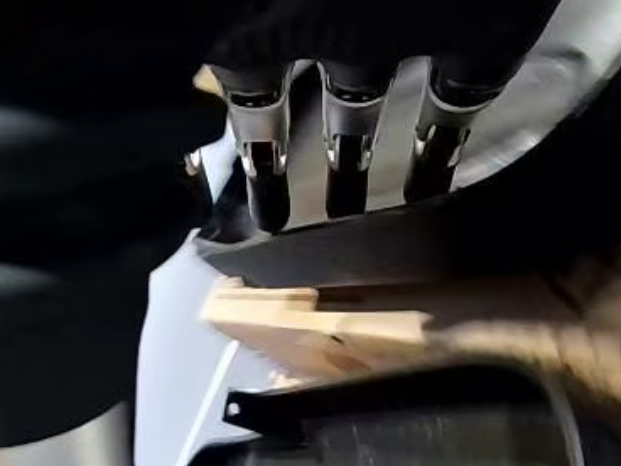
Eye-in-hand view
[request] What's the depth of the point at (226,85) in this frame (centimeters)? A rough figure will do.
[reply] 13 centimeters.
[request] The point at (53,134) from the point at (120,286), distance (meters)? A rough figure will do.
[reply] 0.02 meters.
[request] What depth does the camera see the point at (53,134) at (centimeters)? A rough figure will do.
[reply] 5 centimeters.
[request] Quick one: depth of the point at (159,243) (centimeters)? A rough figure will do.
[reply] 6 centimeters.
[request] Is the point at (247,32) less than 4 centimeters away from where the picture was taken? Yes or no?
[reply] No.
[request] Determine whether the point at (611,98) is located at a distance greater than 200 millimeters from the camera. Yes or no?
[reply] No.
